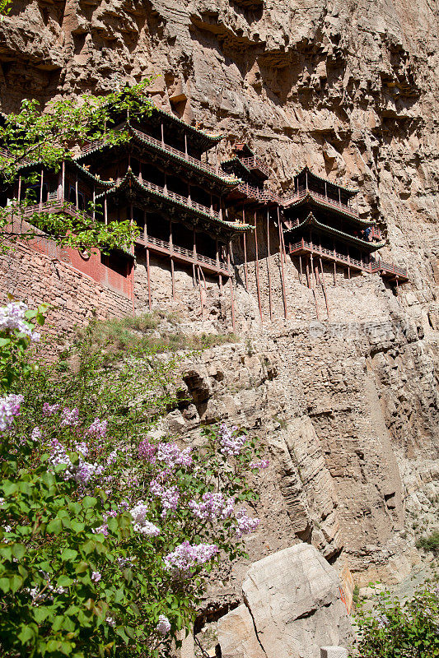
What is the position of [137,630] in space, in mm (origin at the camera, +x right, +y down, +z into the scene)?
(-930, 3409, 6105)

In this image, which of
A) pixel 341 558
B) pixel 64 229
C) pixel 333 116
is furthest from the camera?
pixel 333 116

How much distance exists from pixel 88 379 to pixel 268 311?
25.1 metres

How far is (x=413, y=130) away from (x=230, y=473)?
2131 inches

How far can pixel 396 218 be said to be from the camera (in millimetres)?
49562

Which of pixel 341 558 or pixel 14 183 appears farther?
pixel 14 183

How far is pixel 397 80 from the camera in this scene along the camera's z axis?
169 ft

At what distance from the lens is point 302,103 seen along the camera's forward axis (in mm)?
44594

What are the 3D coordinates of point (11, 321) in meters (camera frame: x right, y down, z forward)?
(-1.94, -0.07, 5.04)

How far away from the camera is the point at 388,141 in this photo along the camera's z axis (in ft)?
169

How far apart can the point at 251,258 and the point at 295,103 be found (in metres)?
15.3

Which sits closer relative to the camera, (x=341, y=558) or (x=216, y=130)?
(x=341, y=558)

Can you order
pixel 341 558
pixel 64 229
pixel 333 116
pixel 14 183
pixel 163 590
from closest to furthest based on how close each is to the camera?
pixel 163 590 < pixel 64 229 < pixel 341 558 < pixel 14 183 < pixel 333 116

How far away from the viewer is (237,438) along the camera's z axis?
8.26 metres

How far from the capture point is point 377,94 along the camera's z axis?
48.8 meters

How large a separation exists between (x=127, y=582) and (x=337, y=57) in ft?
160

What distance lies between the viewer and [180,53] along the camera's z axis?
116ft

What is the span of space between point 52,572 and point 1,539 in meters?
0.69

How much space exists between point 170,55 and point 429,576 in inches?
1295

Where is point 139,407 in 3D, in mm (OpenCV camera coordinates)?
(-1628, 1603, 11016)

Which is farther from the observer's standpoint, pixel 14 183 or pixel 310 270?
pixel 310 270

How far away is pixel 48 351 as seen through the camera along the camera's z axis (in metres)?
14.2

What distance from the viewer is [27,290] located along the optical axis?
1470 centimetres
